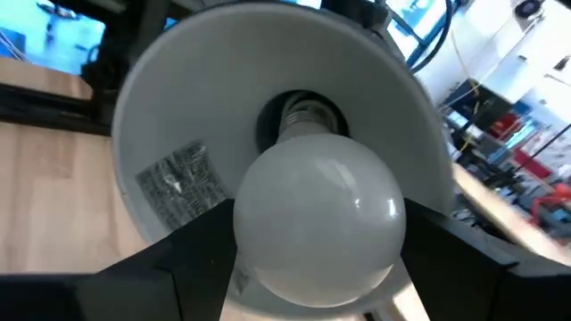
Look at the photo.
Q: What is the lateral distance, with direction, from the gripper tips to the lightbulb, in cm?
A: left: 0.4 centimeters
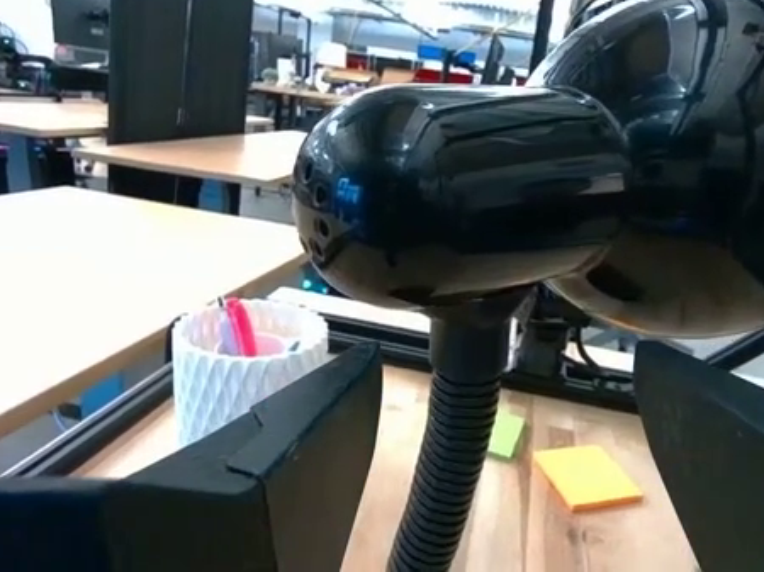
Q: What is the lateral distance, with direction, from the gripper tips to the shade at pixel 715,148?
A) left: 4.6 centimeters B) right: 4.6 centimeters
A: B
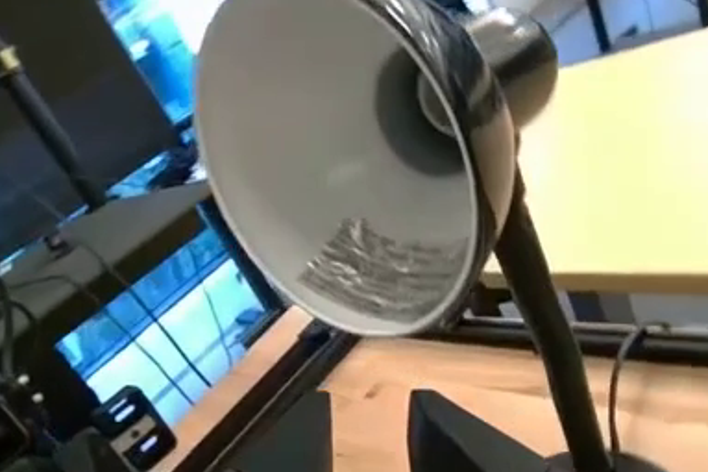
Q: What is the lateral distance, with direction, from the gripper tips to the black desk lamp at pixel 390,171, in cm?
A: right: 1.9 centimeters
